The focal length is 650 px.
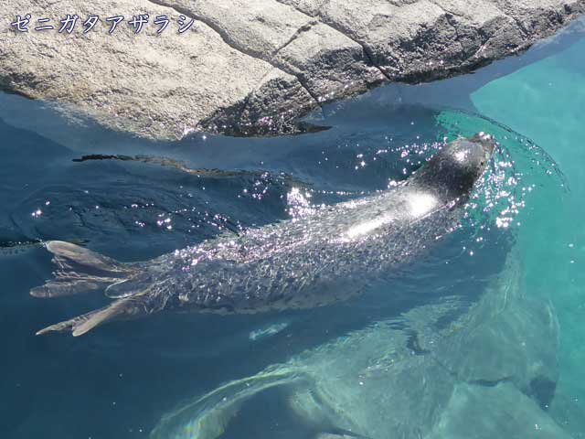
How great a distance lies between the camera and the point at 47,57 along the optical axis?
5578mm

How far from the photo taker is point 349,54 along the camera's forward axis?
618 centimetres

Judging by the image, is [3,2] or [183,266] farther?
[3,2]

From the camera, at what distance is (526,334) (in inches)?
197

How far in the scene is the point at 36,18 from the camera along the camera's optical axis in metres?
5.79

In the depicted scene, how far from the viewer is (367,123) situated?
620cm

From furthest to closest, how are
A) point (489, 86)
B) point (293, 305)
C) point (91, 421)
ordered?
1. point (489, 86)
2. point (293, 305)
3. point (91, 421)

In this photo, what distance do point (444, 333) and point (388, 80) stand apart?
273 centimetres

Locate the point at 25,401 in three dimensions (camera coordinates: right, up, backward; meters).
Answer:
(-1.59, -1.08, -3.88)

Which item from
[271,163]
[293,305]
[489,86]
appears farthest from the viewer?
[489,86]

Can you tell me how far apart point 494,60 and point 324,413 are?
4.53m

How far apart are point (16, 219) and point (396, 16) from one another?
4.06 metres

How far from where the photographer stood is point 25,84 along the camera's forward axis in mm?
5469

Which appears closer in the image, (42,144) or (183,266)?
(183,266)

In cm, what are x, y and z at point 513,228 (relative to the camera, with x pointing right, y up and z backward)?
(191, -8, -564)

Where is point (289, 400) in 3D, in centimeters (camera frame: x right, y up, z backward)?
(-2, -118, -424)

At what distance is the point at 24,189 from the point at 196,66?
1831 millimetres

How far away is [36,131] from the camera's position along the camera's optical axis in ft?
17.9

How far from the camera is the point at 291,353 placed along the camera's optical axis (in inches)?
177

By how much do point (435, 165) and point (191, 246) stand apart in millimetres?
2259

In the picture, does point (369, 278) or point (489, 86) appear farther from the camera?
point (489, 86)

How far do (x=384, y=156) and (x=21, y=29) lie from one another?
3.40 metres

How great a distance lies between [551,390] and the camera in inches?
188
